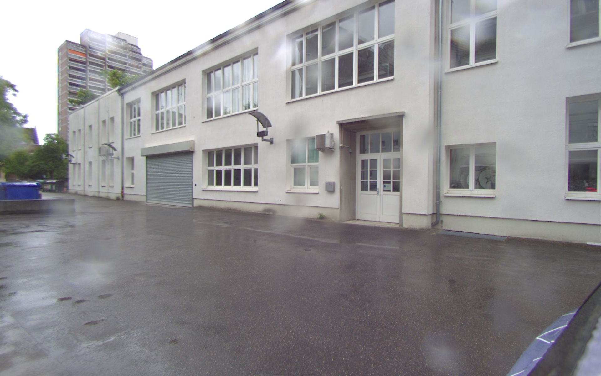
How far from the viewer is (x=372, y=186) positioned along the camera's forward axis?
13.3m

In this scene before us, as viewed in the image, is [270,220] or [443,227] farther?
[270,220]

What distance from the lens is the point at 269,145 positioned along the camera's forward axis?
13761 mm

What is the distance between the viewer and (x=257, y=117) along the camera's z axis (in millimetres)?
13299

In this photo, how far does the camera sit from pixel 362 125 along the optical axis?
1101 centimetres

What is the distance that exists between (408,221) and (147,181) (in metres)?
18.9

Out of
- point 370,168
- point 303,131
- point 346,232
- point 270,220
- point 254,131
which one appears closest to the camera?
point 346,232

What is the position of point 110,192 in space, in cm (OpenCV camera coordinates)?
(-1604, 67, 2676)

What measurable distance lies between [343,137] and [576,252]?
7.04 m

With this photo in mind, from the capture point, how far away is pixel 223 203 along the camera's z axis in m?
16.1

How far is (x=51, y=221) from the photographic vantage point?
41.5 feet

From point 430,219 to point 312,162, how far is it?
5.01m

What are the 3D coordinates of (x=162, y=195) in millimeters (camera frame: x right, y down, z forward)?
(-8864, 708, 20576)

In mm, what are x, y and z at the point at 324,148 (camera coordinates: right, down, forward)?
(1059, -1300, 11770)

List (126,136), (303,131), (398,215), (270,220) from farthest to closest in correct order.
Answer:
(126,136) → (303,131) → (270,220) → (398,215)

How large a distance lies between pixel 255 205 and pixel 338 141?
5.24 m

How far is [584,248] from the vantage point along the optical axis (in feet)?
23.9

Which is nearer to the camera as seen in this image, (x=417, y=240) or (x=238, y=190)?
(x=417, y=240)

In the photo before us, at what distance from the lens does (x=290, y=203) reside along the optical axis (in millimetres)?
12940

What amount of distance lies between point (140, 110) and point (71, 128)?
18458mm

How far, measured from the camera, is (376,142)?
44.4 feet

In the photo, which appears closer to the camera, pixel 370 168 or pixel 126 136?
pixel 370 168

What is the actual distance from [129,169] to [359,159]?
2077cm
